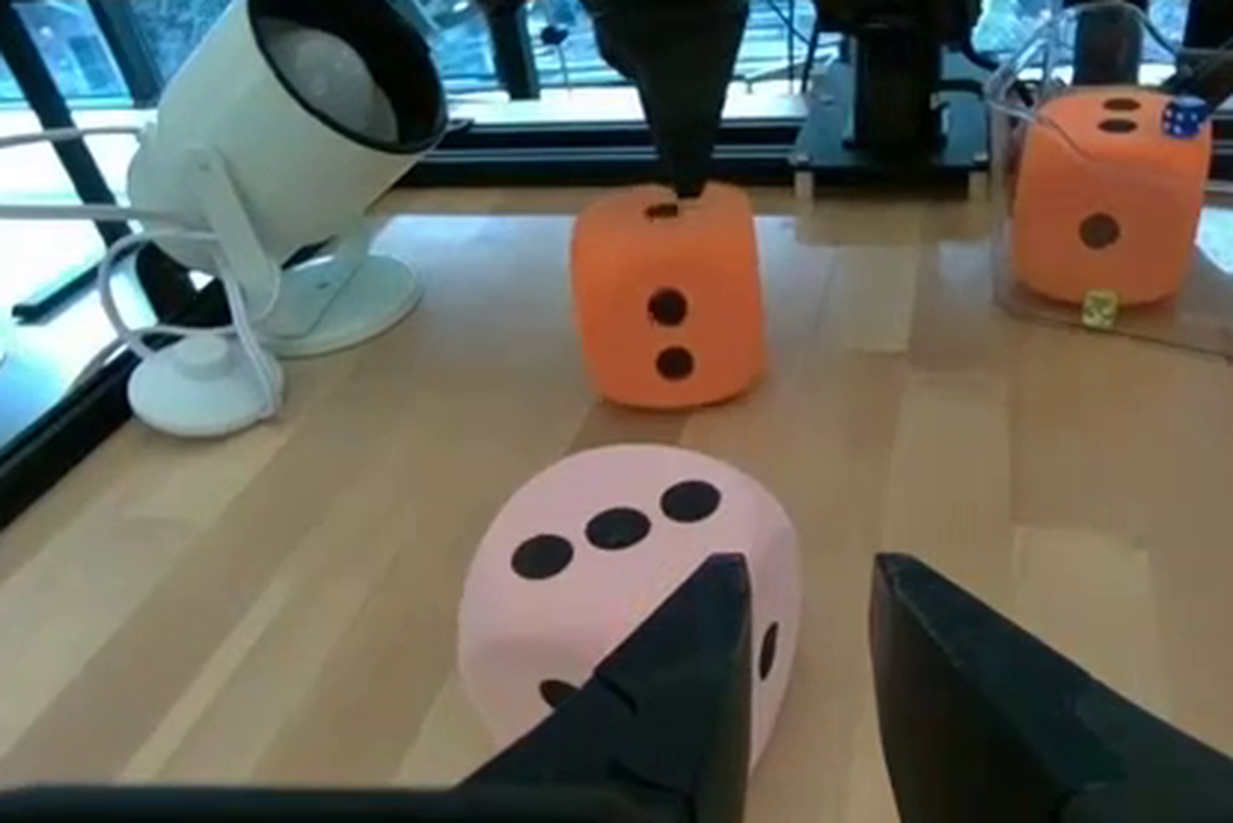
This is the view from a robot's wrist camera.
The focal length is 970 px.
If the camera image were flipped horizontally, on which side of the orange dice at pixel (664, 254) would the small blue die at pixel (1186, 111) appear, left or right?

left

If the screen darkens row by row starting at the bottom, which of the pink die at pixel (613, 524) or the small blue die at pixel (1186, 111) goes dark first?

the pink die

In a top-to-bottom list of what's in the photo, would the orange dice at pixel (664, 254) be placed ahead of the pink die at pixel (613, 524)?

yes

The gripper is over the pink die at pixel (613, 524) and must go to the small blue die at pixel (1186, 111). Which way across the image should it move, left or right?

right

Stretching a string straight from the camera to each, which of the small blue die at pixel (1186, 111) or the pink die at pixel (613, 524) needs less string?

the pink die

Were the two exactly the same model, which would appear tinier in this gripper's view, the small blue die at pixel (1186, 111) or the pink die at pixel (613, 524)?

the small blue die

